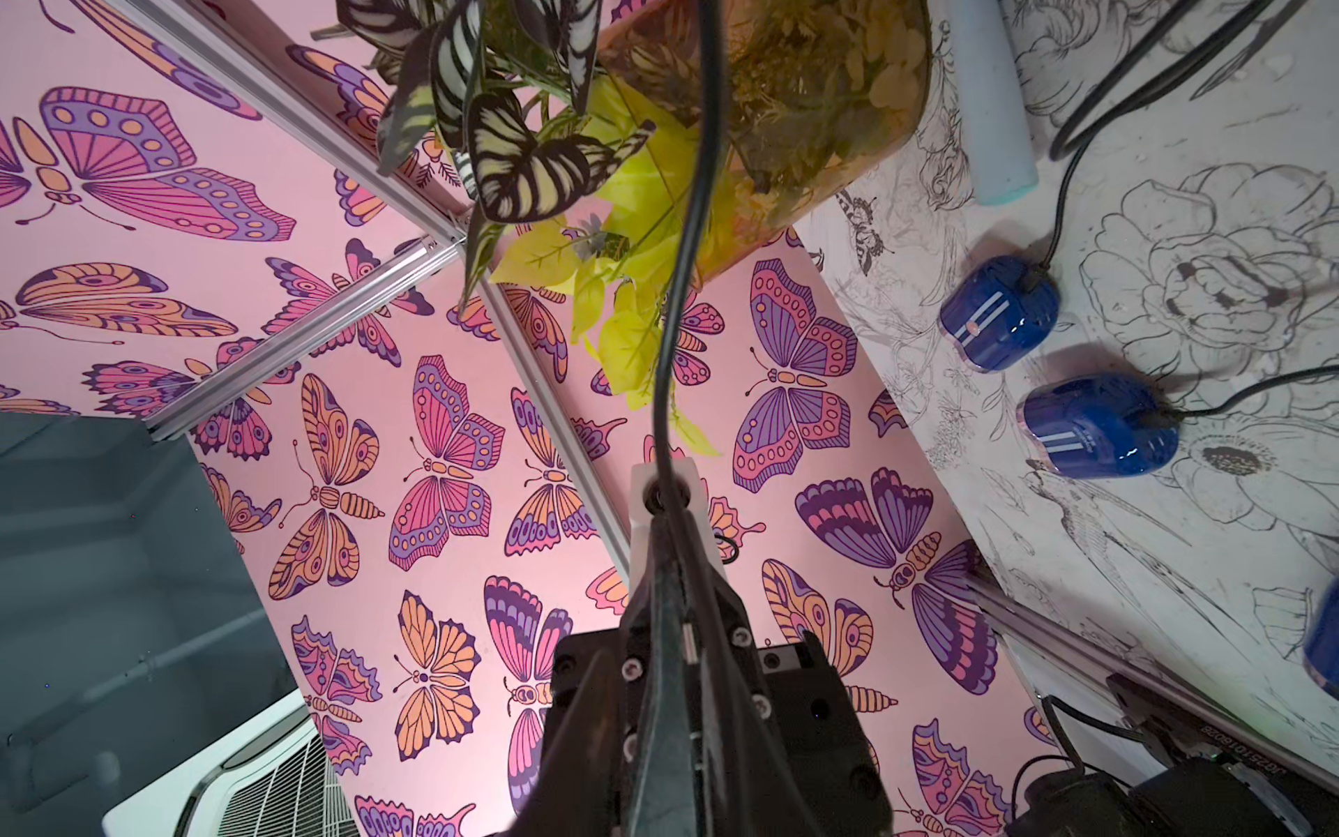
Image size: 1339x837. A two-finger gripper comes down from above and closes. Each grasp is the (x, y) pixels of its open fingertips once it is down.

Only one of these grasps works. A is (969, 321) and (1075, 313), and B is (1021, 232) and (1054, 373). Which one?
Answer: A

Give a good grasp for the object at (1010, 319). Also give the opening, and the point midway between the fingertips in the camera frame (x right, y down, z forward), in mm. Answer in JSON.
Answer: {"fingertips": [[971, 262], [1051, 357]], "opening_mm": 71, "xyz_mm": [219, -59, 292]}

